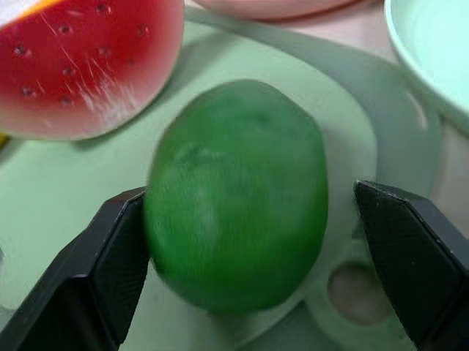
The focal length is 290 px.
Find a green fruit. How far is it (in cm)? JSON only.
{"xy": [237, 197], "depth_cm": 7.0}
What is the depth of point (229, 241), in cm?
6.8
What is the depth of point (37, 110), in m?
0.135
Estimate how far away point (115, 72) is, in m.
0.146
